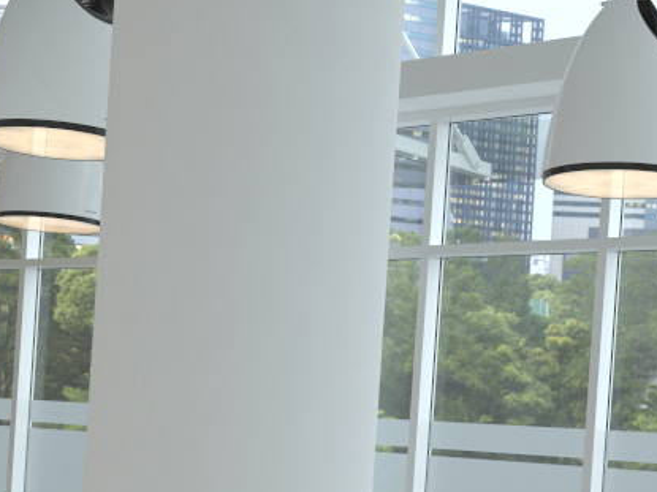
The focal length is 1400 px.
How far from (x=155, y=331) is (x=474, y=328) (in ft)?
27.5

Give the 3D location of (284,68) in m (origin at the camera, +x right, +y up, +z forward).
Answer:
(-0.09, 0.36, 2.98)

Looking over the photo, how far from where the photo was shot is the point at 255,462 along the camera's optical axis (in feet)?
9.39

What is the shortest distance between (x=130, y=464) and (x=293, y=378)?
1.27 feet

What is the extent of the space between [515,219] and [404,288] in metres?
1.14

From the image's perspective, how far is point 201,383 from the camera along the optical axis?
2879 millimetres

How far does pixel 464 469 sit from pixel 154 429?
27.4ft

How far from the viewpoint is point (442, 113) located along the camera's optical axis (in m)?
11.5

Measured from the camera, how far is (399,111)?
11671mm

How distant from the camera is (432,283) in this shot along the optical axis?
1137cm

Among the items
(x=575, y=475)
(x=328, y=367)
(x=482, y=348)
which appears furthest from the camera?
(x=482, y=348)

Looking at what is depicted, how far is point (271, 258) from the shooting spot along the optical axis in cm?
292

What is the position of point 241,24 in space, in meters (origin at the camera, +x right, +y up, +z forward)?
(-0.18, 0.45, 2.98)

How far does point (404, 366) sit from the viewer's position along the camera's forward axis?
11.5 meters

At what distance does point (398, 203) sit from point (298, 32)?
29.0 feet

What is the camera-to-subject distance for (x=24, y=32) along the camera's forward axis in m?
7.49

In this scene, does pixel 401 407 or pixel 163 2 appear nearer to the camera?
pixel 163 2

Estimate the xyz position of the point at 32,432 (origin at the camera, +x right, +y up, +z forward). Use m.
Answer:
(-2.98, -1.87, 14.02)

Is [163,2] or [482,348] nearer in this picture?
[163,2]

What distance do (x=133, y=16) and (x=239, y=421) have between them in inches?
35.6

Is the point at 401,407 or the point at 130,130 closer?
the point at 130,130

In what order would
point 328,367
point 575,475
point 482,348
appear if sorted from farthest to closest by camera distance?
point 482,348
point 575,475
point 328,367

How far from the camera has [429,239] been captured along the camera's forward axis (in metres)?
11.4
